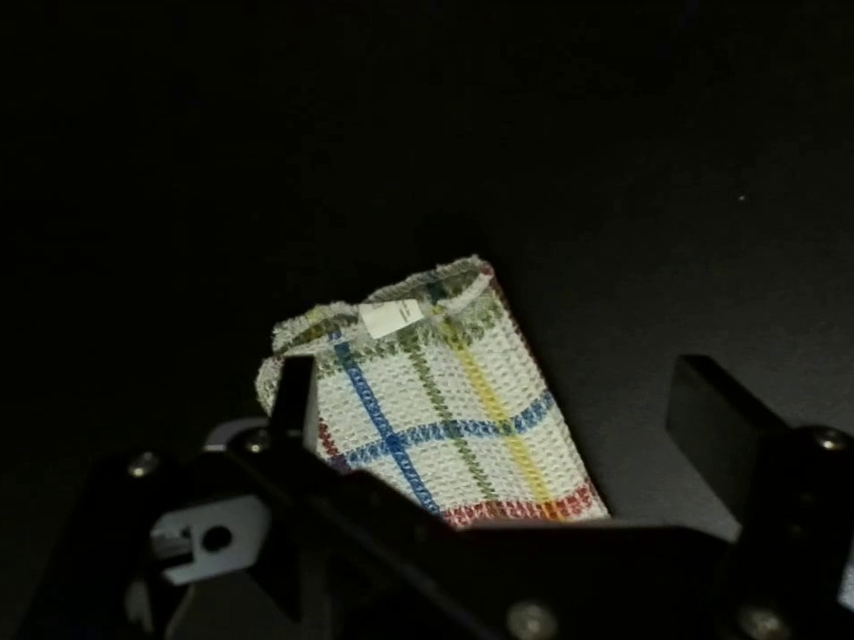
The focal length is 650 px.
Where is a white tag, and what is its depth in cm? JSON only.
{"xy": [390, 317], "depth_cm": 27.5}
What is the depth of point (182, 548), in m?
0.112
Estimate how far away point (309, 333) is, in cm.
29.4
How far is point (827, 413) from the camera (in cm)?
24.3
